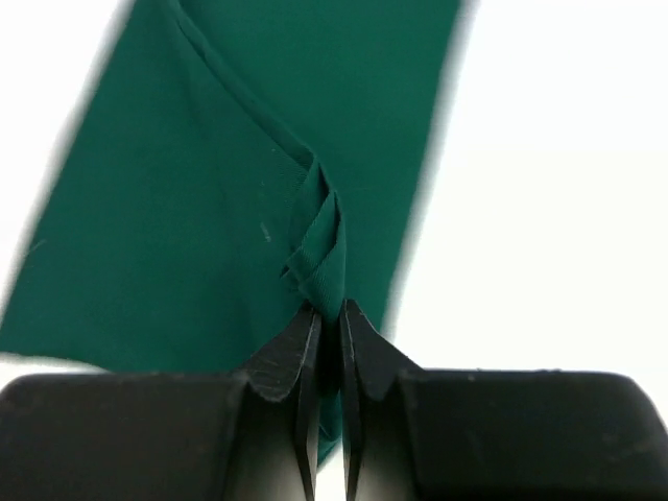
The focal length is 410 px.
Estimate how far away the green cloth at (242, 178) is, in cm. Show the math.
Physical size ≈ 20.5 cm
Edges: (74, 139), (408, 218)
Apparent size = √((408 - 74)² + (218 - 139)²) = 343 px
Distance from the camera = focal length × physical size / apparent size = 410 × 20.5 / 343 = 24.5 cm
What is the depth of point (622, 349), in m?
0.31
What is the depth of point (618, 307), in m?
0.31
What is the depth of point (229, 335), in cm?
23.3
